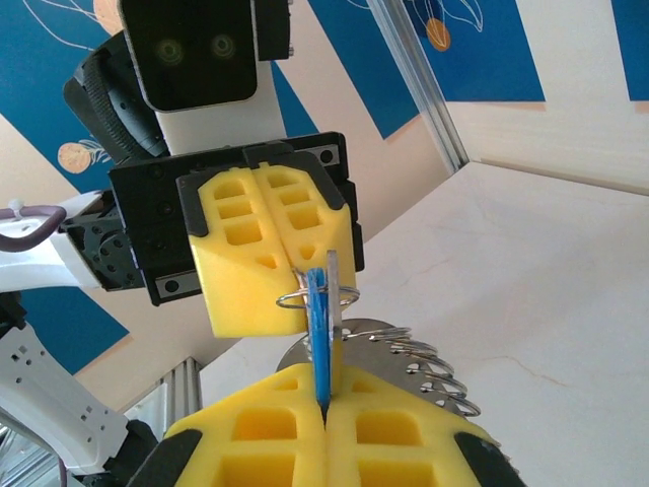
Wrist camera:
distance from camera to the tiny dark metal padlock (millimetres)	not in this picture
